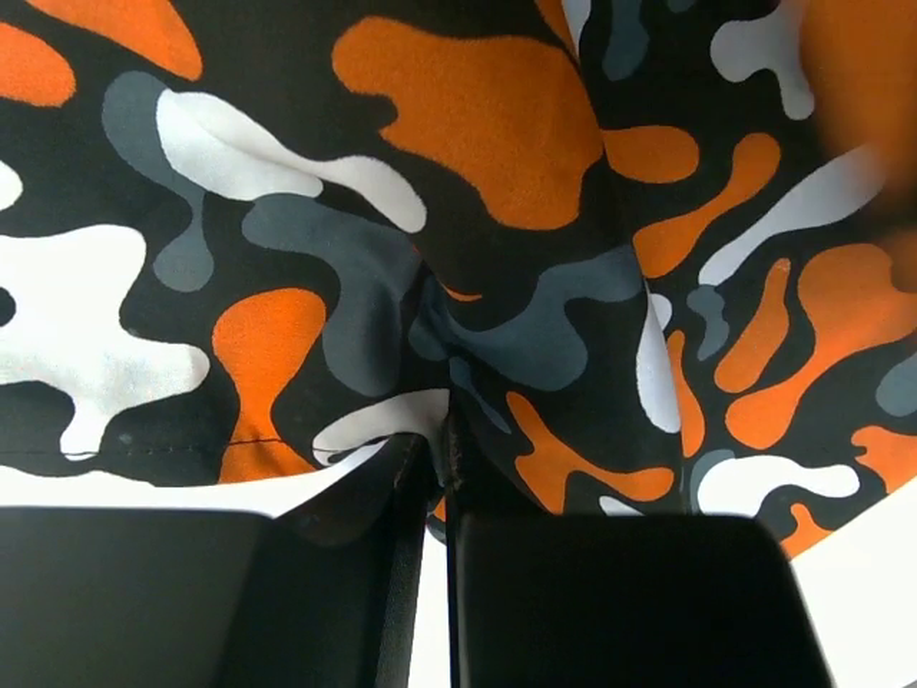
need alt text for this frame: Two dark gripper fingers pinch the edge of a black, orange, grey and white camouflage cloth on a white surface.
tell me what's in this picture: A close-up of camo-print fabric in black, orange, grey and white over a white surface, with a gripper's two dark fingers at the bottom pinching its edge and a blurry orange shape at the upper right.
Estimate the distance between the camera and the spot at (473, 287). The spot at (473, 287) sits about 5 in away.
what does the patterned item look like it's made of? thin woven fabric
